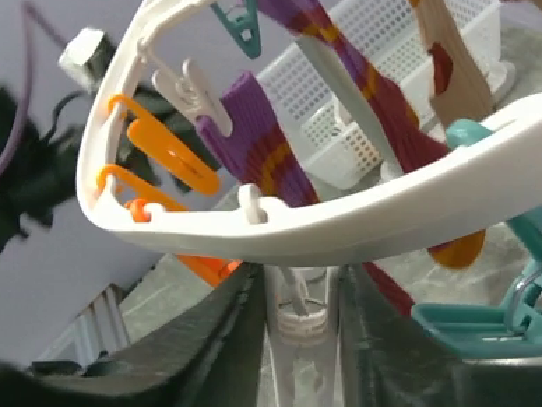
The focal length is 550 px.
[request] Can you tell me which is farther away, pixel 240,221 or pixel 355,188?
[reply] Pixel 355,188.
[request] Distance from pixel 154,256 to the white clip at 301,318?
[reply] 85.5 centimetres.
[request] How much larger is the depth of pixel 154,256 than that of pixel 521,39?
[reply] 26.9 centimetres.
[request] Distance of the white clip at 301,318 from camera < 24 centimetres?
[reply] Yep.
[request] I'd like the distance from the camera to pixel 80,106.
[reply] 80.2 centimetres.
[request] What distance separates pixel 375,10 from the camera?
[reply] 82.6 centimetres.
